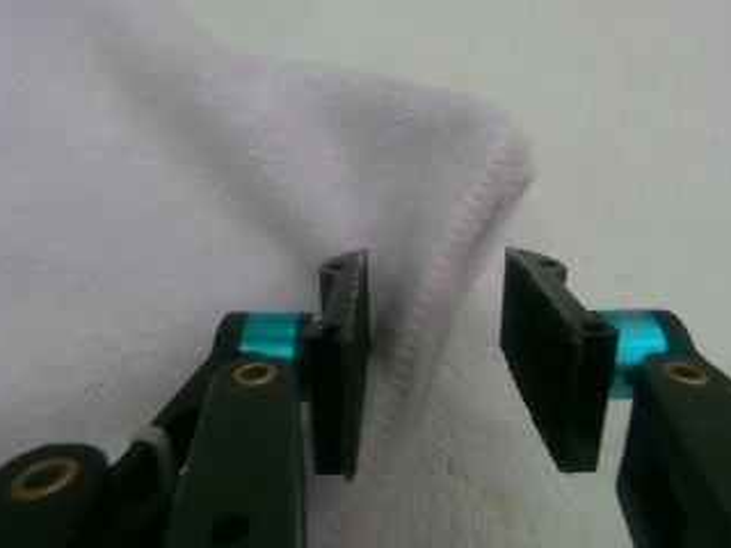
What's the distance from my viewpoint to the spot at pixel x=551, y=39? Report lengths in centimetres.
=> 19.4
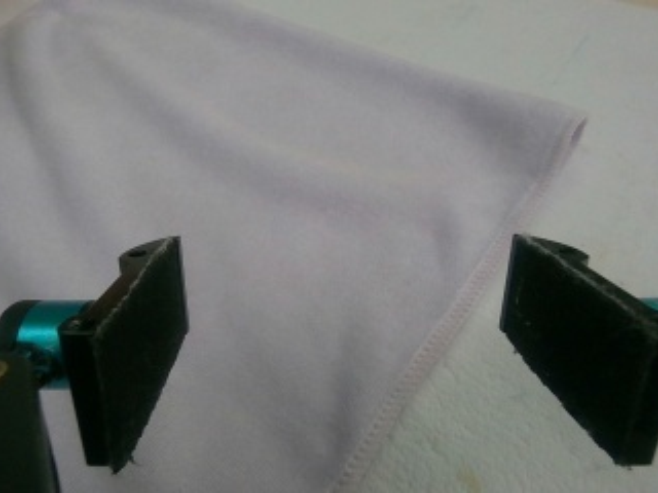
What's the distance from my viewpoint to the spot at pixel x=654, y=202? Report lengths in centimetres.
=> 19.6
